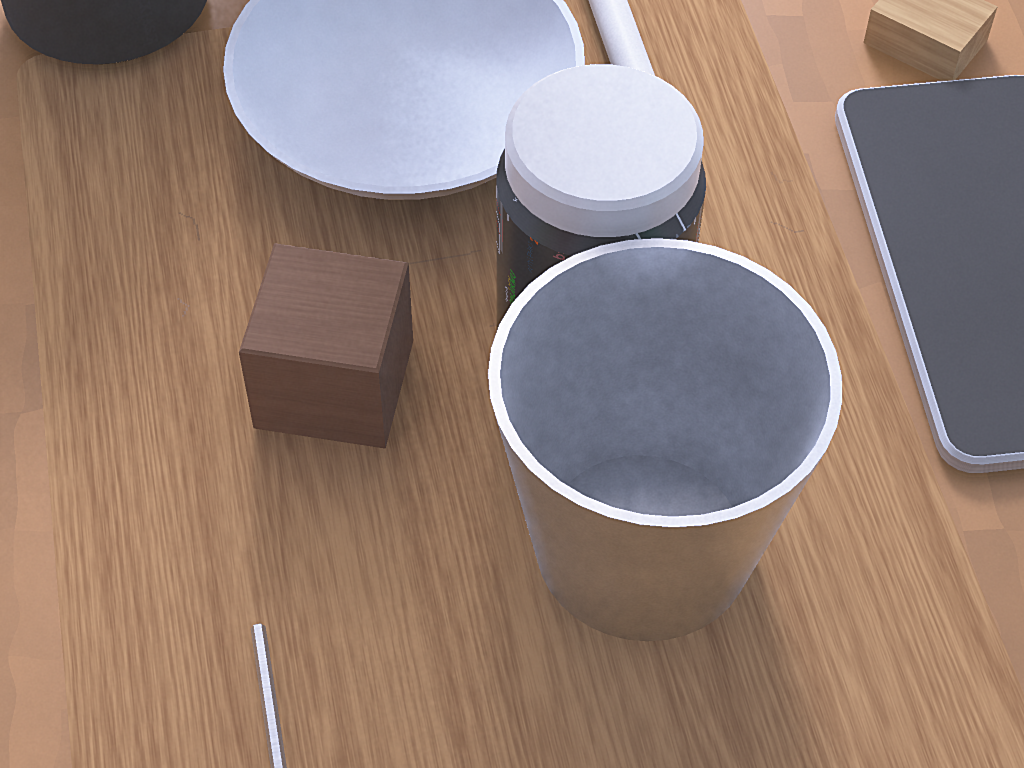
what depth is the point at (861, 183) at Close to 624 mm.
Is the cube near (328, 345) less than 200 mm out from the lens? (Y/N) N
How far away does the cup near (659, 426) sit from the point where this was shot? The depth is 554 mm.
What's the depth of the block near (931, 33) in this frame? 652 mm from the camera.
What depth would a depth sensor at the camera report for the point at (699, 269)? The camera is 507 mm from the point at (699, 269).
the point at (660, 101) vs the bowl near (392, 86), which is further away The bowl near (392, 86) is deeper.
If you measured from the camera, would the point at (990, 242) or the point at (316, 655) be closer? The point at (316, 655) sits closer.
Let me know the depth of the point at (305, 407). About 557 mm.
